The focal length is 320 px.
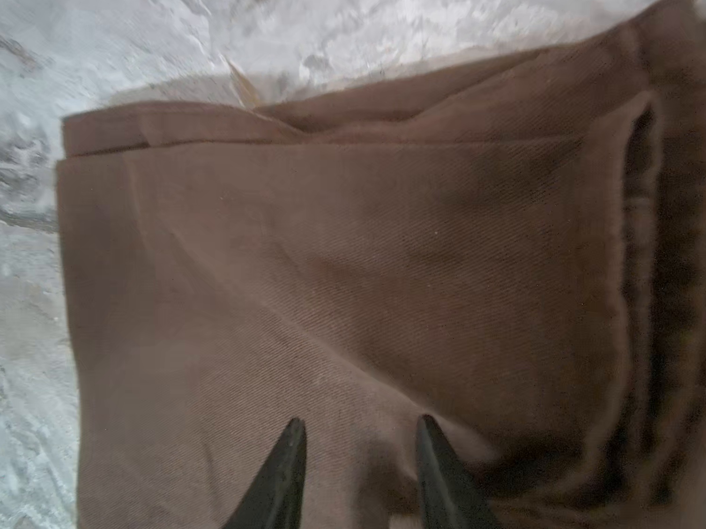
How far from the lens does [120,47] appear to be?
207mm

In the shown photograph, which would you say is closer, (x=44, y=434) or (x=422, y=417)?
(x=422, y=417)

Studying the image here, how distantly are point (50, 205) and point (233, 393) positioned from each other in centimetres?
20.7

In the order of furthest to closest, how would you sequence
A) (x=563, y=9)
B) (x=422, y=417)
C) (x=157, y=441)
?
(x=157, y=441)
(x=563, y=9)
(x=422, y=417)

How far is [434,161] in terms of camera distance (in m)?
0.119

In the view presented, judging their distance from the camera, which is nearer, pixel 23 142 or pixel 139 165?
pixel 139 165

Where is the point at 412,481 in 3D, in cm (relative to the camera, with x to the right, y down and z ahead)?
(2.7, 9.3, 14.6)

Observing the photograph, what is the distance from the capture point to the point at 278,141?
0.139 m

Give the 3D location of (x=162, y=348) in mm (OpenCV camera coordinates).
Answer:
(-108, 45, 183)

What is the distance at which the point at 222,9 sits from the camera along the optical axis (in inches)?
7.02

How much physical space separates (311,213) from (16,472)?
35.9 cm

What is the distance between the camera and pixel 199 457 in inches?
7.28

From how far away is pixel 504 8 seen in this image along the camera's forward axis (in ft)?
0.429

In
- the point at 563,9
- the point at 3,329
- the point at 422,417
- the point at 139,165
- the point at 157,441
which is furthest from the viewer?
the point at 3,329

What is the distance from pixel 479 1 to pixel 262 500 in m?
0.183

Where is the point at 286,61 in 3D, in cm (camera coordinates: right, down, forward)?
(-3.5, -10.2, 16.7)

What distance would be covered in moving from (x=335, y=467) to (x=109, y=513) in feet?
0.510

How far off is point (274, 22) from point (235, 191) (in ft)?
0.311

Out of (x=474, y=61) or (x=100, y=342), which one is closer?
(x=474, y=61)

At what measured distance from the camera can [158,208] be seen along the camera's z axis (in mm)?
159

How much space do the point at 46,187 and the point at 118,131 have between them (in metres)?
0.126

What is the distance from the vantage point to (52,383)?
0.255 meters

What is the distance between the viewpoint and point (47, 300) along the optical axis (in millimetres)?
249
